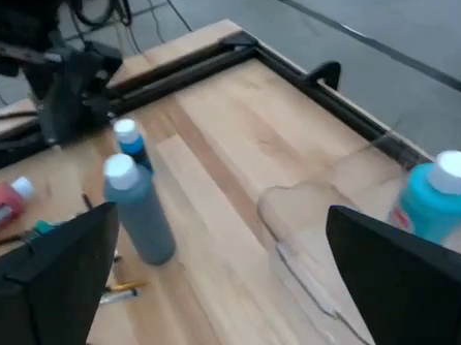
Which should a helper touch first if told to work through the objects from left to right in this photo, the grey bottle at <128, 190> or the blue bottle at <438, 200>?
A) the grey bottle
B) the blue bottle
=> A
Seen from in front of a backlit sign showing this photo, does the white cap at <455, 173> appear to the left or right of the grey bottle at <128, 190>?
A) left
B) right
=> B
If the white cap at <455, 173> were knocked straight sideways toward the farther of the photo's left and right edges, which edge would it head for, right or left?
A) right
B) left
=> B
